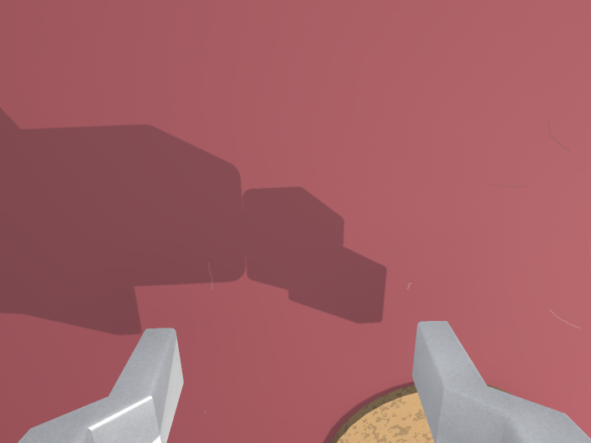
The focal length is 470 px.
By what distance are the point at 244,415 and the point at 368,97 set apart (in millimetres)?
132

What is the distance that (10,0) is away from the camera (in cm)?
12.3

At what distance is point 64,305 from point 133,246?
1.38 inches

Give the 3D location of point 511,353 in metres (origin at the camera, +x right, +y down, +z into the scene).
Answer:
(0.082, 0.050, 0.181)

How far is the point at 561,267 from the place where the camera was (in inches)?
6.50

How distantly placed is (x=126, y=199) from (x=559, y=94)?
5.29 inches

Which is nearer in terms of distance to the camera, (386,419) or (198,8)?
(198,8)

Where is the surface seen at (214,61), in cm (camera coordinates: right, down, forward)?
(-2.3, -4.4, 13.2)

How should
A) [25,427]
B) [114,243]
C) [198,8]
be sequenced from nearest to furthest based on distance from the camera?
1. [198,8]
2. [114,243]
3. [25,427]

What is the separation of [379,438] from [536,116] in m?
0.135

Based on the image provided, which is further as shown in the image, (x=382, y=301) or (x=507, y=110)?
(x=382, y=301)

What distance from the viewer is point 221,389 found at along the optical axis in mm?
183

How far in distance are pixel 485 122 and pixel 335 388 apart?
0.368 ft

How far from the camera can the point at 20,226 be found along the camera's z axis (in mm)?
151

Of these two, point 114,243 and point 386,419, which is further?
point 386,419

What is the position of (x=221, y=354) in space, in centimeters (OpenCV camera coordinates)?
(-2.7, 4.9, 17.6)

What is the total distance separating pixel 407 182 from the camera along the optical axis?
0.490 ft

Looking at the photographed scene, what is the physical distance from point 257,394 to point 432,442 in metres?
0.075

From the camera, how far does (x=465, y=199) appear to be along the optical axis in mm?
153

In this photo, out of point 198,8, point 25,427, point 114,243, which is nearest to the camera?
point 198,8

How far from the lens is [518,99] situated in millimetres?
140

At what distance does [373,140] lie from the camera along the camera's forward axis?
0.143 metres

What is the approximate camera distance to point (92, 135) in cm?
13.9
